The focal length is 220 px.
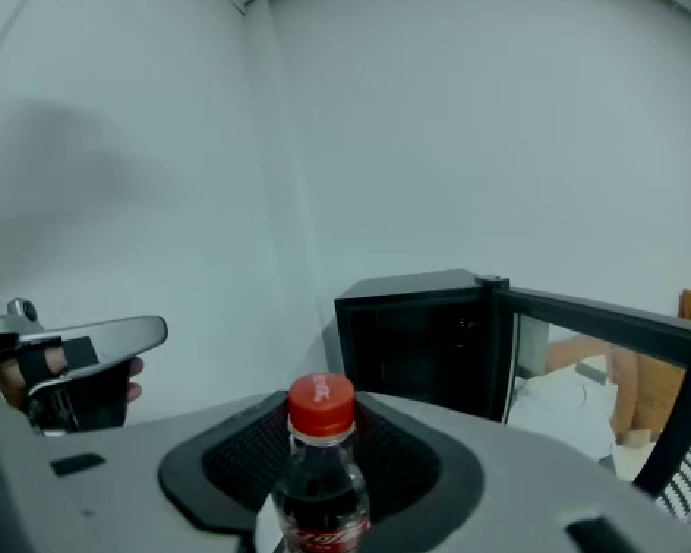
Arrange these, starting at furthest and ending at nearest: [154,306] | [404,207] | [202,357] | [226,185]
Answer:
[404,207], [226,185], [202,357], [154,306]

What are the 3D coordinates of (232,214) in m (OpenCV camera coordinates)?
(-0.374, -0.213, 0.669)

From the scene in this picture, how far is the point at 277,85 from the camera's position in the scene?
80.8 centimetres

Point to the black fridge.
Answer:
(420, 343)

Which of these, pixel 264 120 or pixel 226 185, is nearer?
pixel 226 185

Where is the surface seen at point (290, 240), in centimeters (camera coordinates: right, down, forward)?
(-21.9, -14.6, 86.5)

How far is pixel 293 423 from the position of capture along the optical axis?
8.7cm

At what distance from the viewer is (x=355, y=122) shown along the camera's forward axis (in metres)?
0.776

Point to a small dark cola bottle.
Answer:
(324,502)

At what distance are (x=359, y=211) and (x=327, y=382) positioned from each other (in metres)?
0.781

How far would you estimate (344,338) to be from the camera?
1.753ft

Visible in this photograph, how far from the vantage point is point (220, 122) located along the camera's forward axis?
0.630m

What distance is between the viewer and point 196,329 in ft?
1.592

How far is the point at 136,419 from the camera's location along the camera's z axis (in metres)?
0.279

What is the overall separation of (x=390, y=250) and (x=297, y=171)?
0.485 meters

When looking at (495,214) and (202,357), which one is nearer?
(202,357)

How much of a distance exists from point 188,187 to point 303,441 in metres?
0.671

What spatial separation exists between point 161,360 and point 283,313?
1.750 ft

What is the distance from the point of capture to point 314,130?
81.2 centimetres
